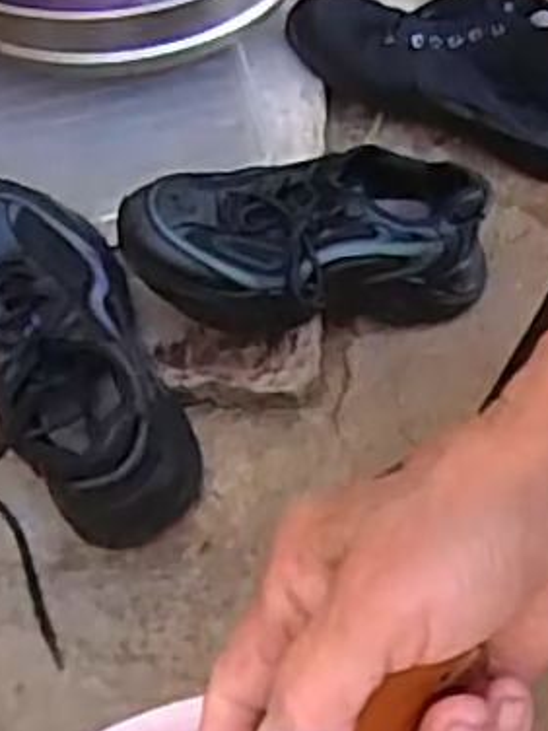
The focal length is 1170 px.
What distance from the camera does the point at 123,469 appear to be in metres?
0.68

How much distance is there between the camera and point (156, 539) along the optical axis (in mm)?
757

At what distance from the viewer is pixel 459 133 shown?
0.90 m

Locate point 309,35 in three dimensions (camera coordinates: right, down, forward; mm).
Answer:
(27, -257, 890)

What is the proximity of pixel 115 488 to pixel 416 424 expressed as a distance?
0.648 feet

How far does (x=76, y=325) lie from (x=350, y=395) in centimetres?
19.4

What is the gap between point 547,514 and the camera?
282 mm

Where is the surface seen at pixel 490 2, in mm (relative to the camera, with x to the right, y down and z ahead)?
(170, -284, 881)

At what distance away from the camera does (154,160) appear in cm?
88.9

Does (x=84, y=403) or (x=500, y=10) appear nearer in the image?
(x=84, y=403)

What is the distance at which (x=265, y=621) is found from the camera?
1.027 ft

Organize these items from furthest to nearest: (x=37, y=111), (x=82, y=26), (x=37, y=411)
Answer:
(x=37, y=111)
(x=82, y=26)
(x=37, y=411)

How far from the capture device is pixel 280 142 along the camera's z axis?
89.7 centimetres

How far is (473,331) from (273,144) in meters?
0.22

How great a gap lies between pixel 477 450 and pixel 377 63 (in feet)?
2.09

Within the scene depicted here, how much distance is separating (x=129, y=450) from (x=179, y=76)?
349 millimetres

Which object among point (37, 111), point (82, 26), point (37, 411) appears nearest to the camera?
point (37, 411)

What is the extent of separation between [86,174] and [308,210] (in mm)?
217

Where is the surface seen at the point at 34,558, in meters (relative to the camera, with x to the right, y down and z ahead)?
(-0.143, 0.113, 0.760)

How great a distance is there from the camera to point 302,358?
0.78m

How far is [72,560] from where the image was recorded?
75.1cm

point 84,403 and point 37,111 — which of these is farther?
point 37,111
